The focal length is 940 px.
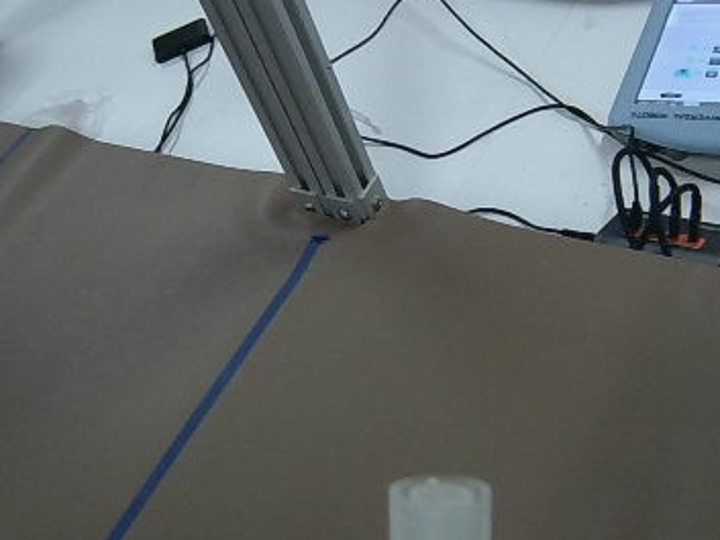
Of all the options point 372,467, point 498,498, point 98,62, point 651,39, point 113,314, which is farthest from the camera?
point 98,62

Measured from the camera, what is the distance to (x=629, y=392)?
544mm

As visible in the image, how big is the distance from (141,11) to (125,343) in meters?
0.70

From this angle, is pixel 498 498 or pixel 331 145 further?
pixel 331 145

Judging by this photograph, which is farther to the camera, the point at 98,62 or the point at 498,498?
the point at 98,62

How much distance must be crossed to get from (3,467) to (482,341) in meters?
0.34

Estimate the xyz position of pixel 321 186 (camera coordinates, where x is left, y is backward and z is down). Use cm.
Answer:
(2.8, -68.9, -6.1)

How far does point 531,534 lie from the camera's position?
20.00 inches

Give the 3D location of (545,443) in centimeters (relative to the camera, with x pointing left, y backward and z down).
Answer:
(-10.6, -54.1, 9.9)

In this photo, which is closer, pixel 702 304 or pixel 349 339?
pixel 702 304

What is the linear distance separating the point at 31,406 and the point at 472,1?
643mm

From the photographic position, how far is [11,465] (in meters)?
0.66

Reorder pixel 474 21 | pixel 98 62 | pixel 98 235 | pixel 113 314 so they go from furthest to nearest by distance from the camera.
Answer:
pixel 98 62 > pixel 474 21 > pixel 98 235 > pixel 113 314

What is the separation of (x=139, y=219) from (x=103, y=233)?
0.03m

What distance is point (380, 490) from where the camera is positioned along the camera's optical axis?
55.4 centimetres

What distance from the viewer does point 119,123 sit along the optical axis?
1097mm

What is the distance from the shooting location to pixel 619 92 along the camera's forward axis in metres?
0.83

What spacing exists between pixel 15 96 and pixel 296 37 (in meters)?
0.75

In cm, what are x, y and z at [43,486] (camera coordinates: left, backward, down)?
(21.2, -63.4, 14.5)

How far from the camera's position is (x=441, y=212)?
0.68 m

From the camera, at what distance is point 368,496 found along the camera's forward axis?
55.4 cm

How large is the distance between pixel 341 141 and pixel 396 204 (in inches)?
3.05

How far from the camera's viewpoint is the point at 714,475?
498 mm
